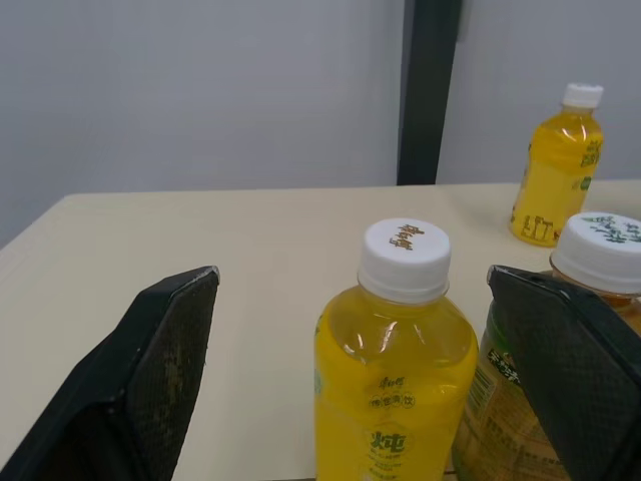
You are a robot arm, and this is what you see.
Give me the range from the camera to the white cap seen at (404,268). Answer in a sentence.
The distance between the lens and the white cap seen at (404,268) is 11.7 centimetres.
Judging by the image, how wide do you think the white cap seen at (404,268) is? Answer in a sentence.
Measured across, the white cap seen at (404,268) comes to 2.7 centimetres.
